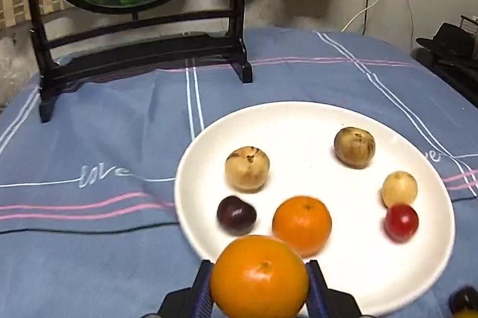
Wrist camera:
To reach the white plate at (x=384, y=274), does the small orange citrus fruit at (x=302, y=222) need to go left or right, judging by the image? Right
Is the small tan fruit at (x=246, y=165) more than 0.09 metres in width? No
Toward the small orange citrus fruit at (x=302, y=222), how far does the small tan fruit at (x=246, y=165) need to go in each camera direction: left/right, up/down, forward/back? 0.042 metres to the right, then 0.044 metres down, then 0.048 metres back
in the picture, is the white plate at (x=384, y=274) down or up relative to the small tan fruit at (x=246, y=165)? Down
